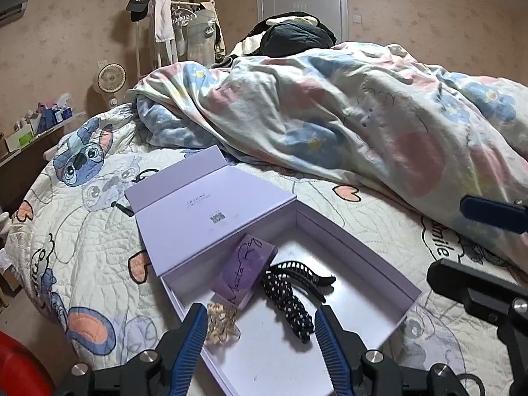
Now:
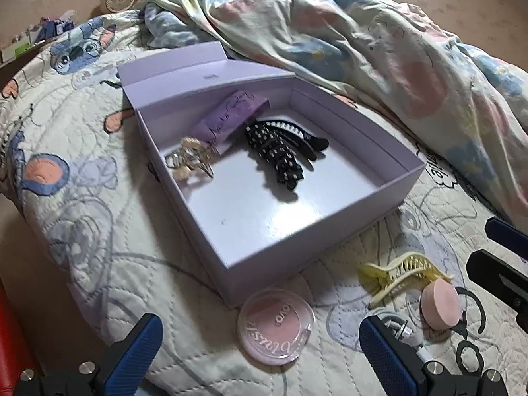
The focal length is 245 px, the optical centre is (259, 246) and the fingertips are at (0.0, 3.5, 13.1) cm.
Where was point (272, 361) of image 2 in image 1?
out of view
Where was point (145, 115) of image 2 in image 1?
[168, 280]
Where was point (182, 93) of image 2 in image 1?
[196, 251]
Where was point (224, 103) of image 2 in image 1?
[236, 251]
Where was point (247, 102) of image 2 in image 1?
[256, 252]
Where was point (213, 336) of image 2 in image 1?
out of view
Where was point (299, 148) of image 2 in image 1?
[310, 291]
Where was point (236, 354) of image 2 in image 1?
out of view
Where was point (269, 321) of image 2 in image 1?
out of view
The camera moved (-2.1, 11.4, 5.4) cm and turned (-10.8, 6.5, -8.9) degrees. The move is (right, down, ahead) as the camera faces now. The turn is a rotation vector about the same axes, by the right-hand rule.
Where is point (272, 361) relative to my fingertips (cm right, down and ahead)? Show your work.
Same point in image 1: out of view, so can't triangulate
Estimated depth ≈ 14.5 cm
Right of the camera ≈ 0.8 cm
Down from the camera ≈ 7.4 cm
From the fingertips = (right, down, depth) − fingertips = (0.8, 7.4, 14.5) − (0.0, 3.5, 13.1) = (0.8, 3.9, 1.4) cm
Between the fingers? no
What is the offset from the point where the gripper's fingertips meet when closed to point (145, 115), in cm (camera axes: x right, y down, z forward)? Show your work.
Same point in image 1: (168, 280)
Lens distortion: too large to triangulate
Estimated depth ≈ 22.3 cm
Right of the camera ≈ -12.7 cm
Down from the camera ≈ -14.5 cm
From the fingertips = (right, down, depth) − fingertips = (-12.7, -14.5, 22.3) − (0.0, 3.5, 13.1) = (-12.7, -18.0, 9.2) cm
Between the fingers? no
